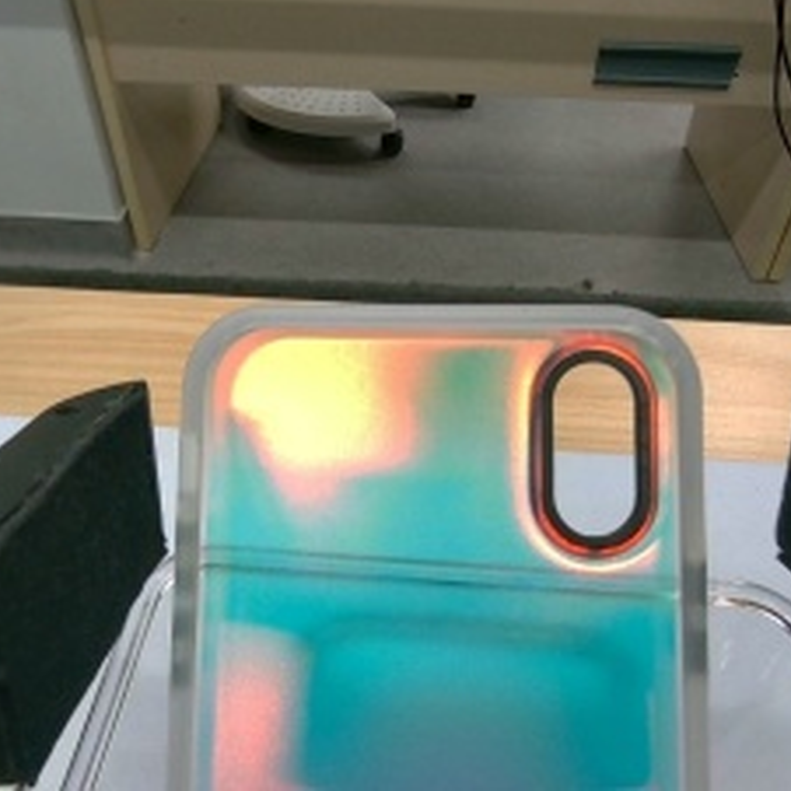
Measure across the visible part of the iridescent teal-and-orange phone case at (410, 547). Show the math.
True size ≈ 6.4 cm
Opposite edges: (176, 547), (701, 547)
Size in the image = 701 − 176 = 525 px
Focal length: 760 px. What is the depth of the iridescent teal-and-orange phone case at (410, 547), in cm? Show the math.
Distance = focal length × true size / size in the image = 760 × 6.4 / 525 = 9.3 cm
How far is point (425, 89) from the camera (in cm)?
122.4
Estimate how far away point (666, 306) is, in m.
1.363
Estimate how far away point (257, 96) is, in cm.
170.9
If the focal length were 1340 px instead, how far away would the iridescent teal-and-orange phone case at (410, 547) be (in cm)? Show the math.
Distance = focal length × true size / size in the image = 1340 × 6.4 / 525 = 16.3 cm
